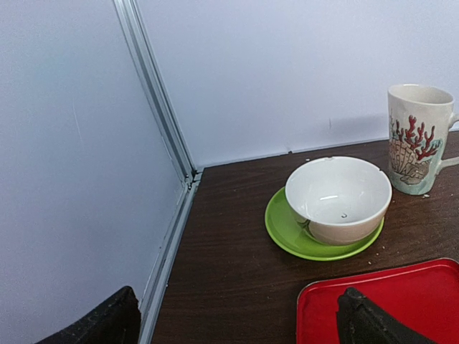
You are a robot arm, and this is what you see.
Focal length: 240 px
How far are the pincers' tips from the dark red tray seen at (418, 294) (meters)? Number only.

0.206

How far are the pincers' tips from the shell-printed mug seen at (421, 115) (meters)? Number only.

0.272

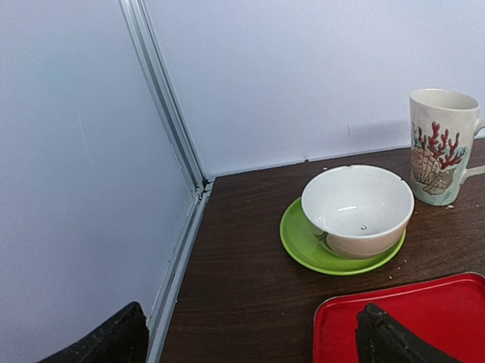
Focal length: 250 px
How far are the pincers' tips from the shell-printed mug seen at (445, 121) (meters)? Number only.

0.272

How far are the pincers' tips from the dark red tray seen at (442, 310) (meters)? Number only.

0.206

